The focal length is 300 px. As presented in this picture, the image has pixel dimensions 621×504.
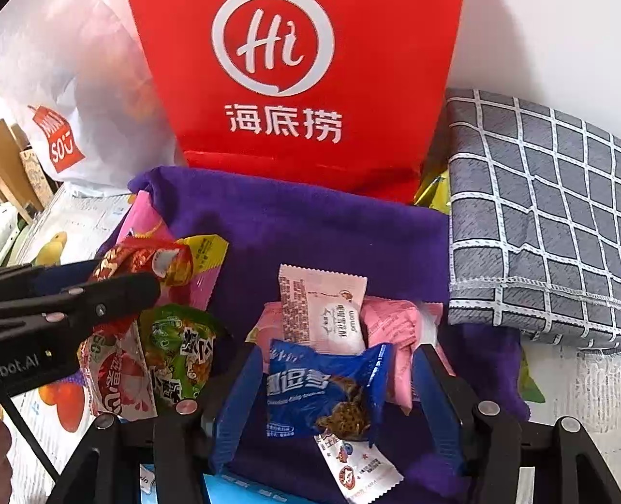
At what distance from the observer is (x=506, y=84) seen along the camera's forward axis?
222 millimetres

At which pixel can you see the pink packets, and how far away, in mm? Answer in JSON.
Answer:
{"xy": [380, 325], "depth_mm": 156}

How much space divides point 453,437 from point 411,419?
12.0 centimetres

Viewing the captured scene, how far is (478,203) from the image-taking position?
7.42 inches

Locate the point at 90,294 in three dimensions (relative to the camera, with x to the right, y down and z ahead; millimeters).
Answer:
(-92, 16, 98)

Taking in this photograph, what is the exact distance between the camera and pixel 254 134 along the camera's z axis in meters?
0.226

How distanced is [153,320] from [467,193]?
8.92 inches

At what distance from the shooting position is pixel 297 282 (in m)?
0.178

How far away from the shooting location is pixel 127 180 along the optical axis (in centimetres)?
28.4

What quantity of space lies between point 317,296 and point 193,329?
0.077 metres

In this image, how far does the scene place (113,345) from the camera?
5.83 inches

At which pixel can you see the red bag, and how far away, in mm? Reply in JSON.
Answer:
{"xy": [298, 64], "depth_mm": 164}

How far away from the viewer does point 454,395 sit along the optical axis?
0.071m

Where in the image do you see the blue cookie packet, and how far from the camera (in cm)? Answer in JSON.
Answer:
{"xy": [322, 393], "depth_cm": 12.8}

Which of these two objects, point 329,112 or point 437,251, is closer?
point 329,112

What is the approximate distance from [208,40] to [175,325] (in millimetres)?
187

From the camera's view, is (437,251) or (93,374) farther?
(437,251)

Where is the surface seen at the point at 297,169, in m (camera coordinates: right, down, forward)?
(-0.011, -0.069, 0.245)

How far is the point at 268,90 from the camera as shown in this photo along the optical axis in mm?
187

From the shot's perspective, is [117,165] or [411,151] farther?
[117,165]
